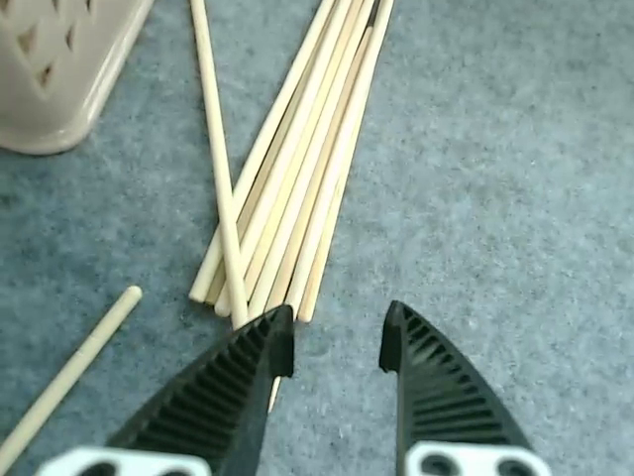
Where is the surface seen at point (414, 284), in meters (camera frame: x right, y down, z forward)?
(0.035, 0.018, 0.179)

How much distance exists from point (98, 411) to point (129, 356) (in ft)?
0.057

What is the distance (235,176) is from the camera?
0.173 meters

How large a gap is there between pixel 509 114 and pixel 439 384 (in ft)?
0.565

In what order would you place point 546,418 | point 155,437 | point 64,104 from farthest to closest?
point 546,418 → point 64,104 → point 155,437

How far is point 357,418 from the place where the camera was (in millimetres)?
157

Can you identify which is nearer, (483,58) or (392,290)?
(392,290)

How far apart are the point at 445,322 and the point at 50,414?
0.138 metres

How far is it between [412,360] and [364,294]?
0.071m

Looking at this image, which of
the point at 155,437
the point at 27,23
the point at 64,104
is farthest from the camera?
the point at 64,104

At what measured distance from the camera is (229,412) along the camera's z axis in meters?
0.088

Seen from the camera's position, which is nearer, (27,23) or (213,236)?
(27,23)

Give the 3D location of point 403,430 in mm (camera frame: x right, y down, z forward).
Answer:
(14, 35, 82)

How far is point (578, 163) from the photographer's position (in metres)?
0.225

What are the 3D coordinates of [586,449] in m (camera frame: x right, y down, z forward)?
(0.103, 0.084, 0.178)

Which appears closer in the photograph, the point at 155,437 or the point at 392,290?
the point at 155,437

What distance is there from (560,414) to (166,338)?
0.505 feet

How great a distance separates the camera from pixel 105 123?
0.165m

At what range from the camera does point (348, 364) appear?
162 mm

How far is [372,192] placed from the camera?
18.7 cm

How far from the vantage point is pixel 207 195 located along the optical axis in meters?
0.167

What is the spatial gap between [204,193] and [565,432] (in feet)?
0.554

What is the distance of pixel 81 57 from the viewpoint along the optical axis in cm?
14.7
